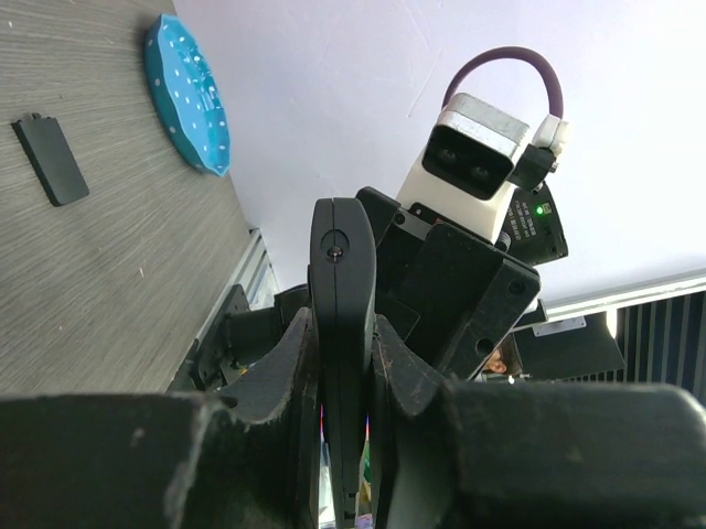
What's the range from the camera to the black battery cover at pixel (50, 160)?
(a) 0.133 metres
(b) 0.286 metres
b
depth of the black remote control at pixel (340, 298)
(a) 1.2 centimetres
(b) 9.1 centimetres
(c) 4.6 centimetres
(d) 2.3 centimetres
b
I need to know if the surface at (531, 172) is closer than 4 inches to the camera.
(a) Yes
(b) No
b
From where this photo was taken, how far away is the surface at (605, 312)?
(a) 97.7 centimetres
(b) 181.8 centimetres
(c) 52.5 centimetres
a
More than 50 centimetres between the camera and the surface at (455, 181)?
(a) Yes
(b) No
b
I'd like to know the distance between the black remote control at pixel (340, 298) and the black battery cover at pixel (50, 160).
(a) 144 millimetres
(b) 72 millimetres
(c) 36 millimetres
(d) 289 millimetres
d
